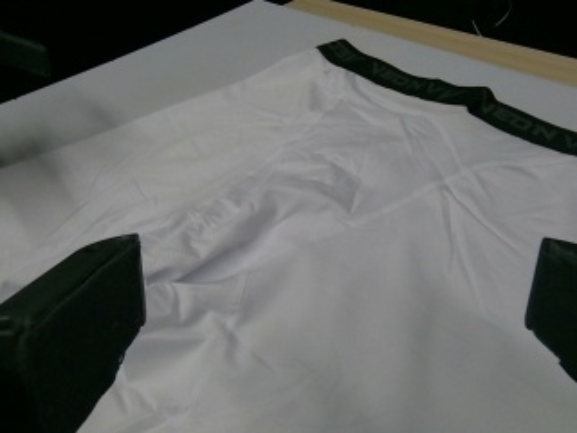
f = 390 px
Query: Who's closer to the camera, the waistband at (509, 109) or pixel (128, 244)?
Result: Pixel (128, 244)
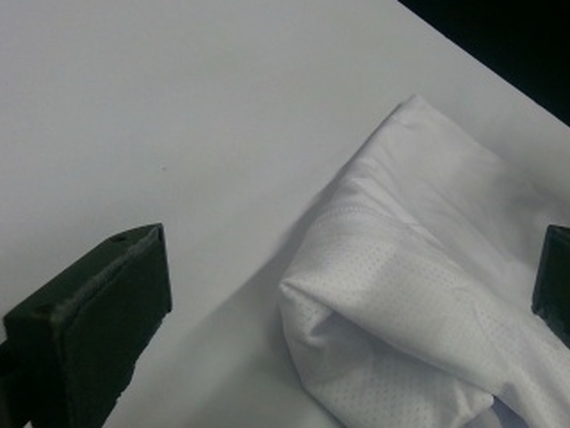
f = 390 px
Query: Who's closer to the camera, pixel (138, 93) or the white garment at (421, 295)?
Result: The white garment at (421, 295)
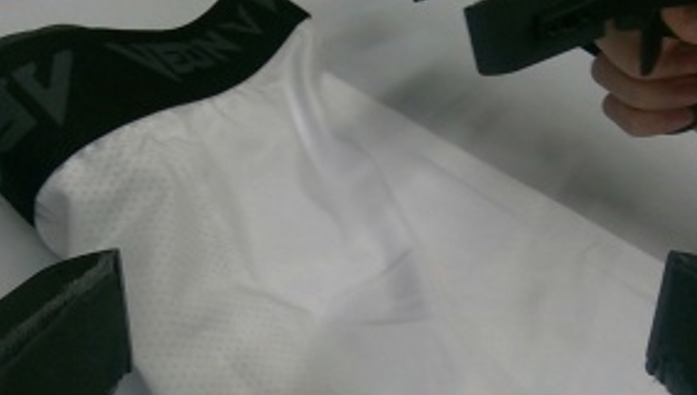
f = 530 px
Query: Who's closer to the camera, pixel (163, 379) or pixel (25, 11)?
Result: Pixel (163, 379)
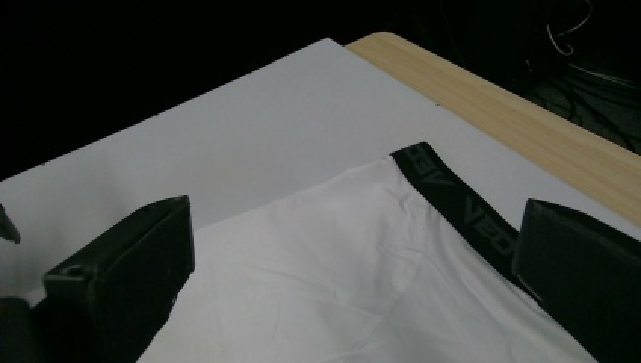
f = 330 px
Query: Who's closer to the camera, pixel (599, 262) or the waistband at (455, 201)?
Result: Pixel (599, 262)
